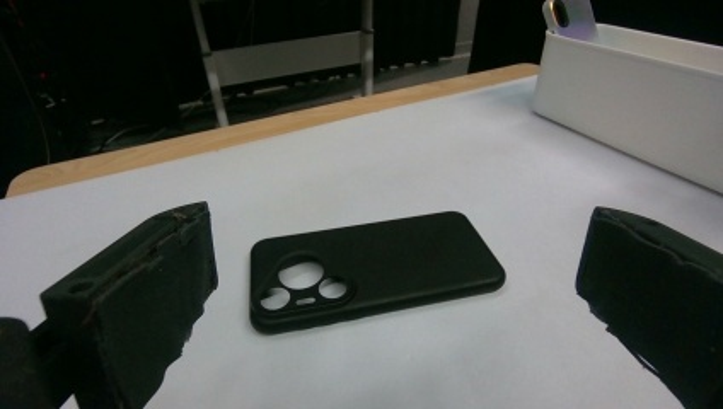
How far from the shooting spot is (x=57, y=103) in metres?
1.45

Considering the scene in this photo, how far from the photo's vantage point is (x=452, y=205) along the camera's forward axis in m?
0.32

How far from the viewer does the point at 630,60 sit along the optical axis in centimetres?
34.7

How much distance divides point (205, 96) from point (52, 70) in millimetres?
622

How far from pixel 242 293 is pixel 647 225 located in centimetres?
22.0

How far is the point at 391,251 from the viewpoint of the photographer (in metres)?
0.26

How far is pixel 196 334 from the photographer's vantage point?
0.710ft

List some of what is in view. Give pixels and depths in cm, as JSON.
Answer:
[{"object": "black phone case", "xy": [372, 263], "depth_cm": 24.8}]

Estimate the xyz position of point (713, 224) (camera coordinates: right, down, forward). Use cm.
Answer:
(28.3, 1.5, 29.6)

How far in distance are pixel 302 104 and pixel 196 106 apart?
0.56 metres

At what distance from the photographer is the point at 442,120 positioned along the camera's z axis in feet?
1.48

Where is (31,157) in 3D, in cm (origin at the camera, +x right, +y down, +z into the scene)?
(-101.3, -14.6, 112.8)

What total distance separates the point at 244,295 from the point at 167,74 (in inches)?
61.00

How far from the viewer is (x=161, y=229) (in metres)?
0.07

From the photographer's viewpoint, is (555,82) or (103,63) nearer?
(555,82)

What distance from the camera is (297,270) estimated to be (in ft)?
0.82

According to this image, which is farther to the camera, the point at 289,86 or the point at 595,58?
the point at 289,86

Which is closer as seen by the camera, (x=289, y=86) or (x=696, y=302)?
(x=696, y=302)
